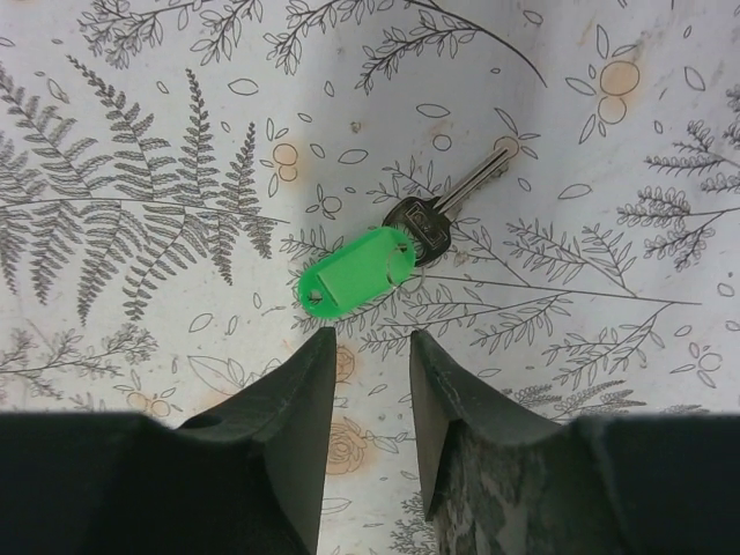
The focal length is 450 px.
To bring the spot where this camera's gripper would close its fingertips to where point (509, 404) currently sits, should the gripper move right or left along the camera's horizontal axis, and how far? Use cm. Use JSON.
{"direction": "right", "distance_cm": 2.6}

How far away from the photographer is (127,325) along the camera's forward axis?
0.185m

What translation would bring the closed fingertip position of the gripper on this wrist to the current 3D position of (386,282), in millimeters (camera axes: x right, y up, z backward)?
(5, 19, -17)

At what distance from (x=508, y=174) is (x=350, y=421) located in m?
0.117

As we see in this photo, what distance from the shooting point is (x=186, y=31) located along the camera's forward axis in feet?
0.503

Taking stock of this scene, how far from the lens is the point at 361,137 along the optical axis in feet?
0.523

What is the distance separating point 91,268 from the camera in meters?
0.179

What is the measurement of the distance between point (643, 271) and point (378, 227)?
0.326 feet

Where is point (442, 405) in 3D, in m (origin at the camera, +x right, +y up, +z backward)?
(0.013, -0.023, -0.086)

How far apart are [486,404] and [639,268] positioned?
0.378 ft

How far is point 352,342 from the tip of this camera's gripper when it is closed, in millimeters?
33

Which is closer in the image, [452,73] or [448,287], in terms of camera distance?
[452,73]

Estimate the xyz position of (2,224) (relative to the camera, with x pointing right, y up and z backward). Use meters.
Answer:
(-0.146, 0.023, -0.176)

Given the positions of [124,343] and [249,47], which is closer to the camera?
[249,47]

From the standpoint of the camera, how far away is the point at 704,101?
15.0 centimetres

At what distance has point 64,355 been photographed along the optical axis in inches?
7.49

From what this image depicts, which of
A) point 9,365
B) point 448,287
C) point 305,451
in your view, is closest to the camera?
point 305,451

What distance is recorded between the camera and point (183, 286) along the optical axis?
179 mm

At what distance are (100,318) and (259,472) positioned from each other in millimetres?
165

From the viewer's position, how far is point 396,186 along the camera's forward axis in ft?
0.536

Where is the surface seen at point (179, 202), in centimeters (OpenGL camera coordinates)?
(-7.3, 3.0, -17.0)

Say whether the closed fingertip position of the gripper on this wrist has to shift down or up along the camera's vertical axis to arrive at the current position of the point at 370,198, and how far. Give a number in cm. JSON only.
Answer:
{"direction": "up", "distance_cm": 4.9}

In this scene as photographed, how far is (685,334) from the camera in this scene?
171 mm

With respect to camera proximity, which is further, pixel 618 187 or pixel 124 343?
pixel 124 343

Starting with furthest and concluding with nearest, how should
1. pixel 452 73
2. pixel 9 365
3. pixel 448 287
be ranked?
pixel 9 365 → pixel 448 287 → pixel 452 73

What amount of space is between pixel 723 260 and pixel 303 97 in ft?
0.532

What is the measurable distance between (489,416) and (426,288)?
0.319 feet
